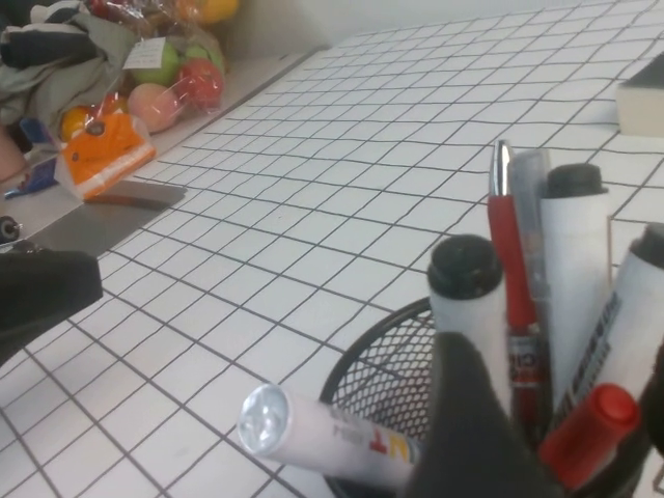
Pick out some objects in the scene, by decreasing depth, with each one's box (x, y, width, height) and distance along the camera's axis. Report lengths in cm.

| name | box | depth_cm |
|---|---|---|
| gray cloth | [0, 13, 137, 124] | 103.4 |
| bag of plastic fruit | [90, 0, 135, 134] | 99.9 |
| orange plastic package | [55, 112, 101, 87] | 83.3 |
| red pen | [488, 140, 62, 307] | 18.3 |
| clear plastic pen | [508, 149, 43, 177] | 17.1 |
| white marker | [541, 164, 69, 243] | 15.7 |
| white marker | [554, 223, 110, 200] | 13.4 |
| white marker | [238, 385, 182, 106] | 12.9 |
| white marker | [427, 234, 84, 181] | 12.3 |
| red marker | [538, 384, 102, 106] | 11.1 |

